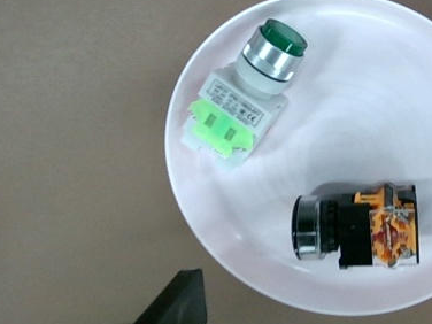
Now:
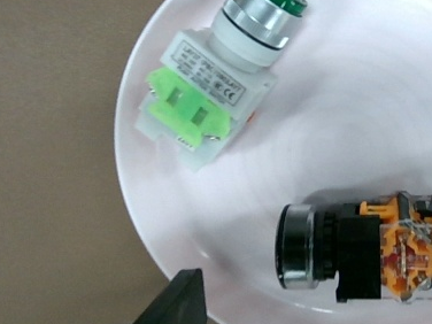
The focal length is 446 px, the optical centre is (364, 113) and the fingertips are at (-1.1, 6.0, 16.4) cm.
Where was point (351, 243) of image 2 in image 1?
[348, 225]
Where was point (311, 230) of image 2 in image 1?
[318, 215]
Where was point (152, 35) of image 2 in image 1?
[191, 70]
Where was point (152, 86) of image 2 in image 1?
[193, 112]
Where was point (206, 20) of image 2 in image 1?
[231, 57]
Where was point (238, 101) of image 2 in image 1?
[258, 123]
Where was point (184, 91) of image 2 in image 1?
[217, 116]
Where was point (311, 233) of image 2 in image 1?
[318, 218]
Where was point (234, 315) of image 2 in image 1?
[261, 279]
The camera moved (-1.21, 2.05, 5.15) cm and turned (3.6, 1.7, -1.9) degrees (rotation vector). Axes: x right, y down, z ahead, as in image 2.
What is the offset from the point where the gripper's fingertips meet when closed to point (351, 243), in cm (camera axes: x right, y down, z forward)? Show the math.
In image 1: (348, 225)
Lens distortion: small
With the camera's turn undone = (348, 225) rotated by (-3.6, -1.7, 1.9) degrees = (330, 255)
Parallax in x = 330 - 351 = -21 px
Pixels from centre = 330 - 364 = -34 px
Depth = (focal length * move right - pixels from centre * move ahead) / parallax = (446 * (-1.21) - (-34) * 5.15) / (-21) = (-539.66 - (-175.1)) / (-21) = -364.56 / (-21) = 17.4 cm
Right of the camera = (x - centre x) * depth / focal length = (351 - 364) * 17.4 / 446 = -0.5 cm
Down from the camera = (y - centre y) * depth / focal length = (243 - 113) * 17.4 / 446 = 5.1 cm
Offset = (right, down, depth) - fingertips = (-0.5, 5.1, 17.4) - (-1.1, 6.0, 16.4) = (0.6, -0.9, 1.0) cm
If I closed now, would that point be between the fingertips? maybe
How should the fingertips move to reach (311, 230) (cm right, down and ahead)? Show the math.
In image 1: (318, 215)
Lens distortion: small
With the camera's turn undone = (318, 215) rotated by (-3.6, -1.7, 1.9) degrees = (300, 244)
Parallax in y = 244 - 230 = 14 px
Pixels from centre = 244 - 113 = 131 px
Depth = (focal length * move down - pixels from centre * move ahead) / parallax = (446 * 2.05 - 131 * 5.15) / 14 = (914.3 - 674.65) / 14 = 239.65 / 14 = 17.1 cm
Right of the camera = (x - centre x) * depth / focal length = (311 - 364) * 17.1 / 446 = -2.0 cm
Down from the camera = (y - centre y) * depth / focal length = (230 - 113) * 17.1 / 446 = 4.5 cm
Offset = (right, down, depth) - fingertips = (-2.0, 4.5, 17.1) - (-1.1, 6.0, 16.4) = (-0.9, -1.5, 0.7) cm
If I closed now, would that point be between the fingertips? maybe
